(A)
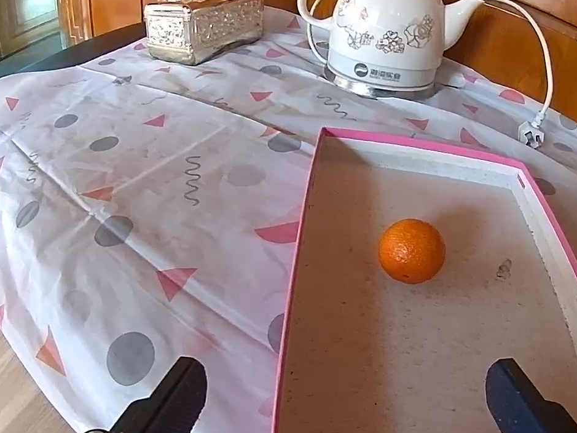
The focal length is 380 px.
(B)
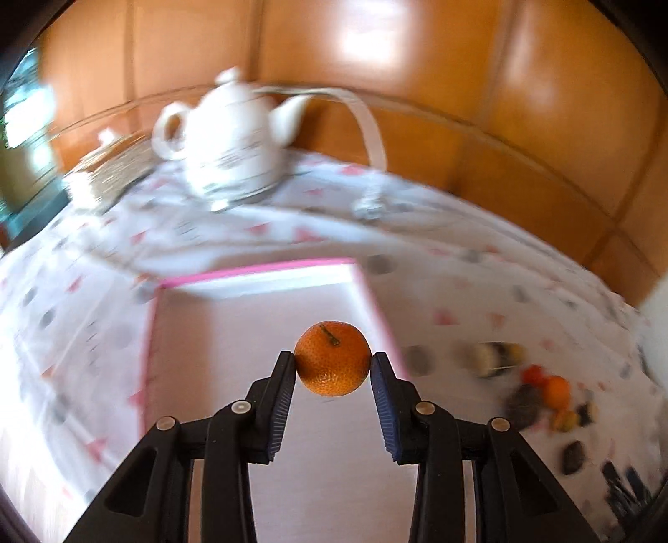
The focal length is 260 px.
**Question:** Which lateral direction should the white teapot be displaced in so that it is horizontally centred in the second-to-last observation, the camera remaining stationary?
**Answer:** left

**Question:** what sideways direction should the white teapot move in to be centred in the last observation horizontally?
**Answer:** right

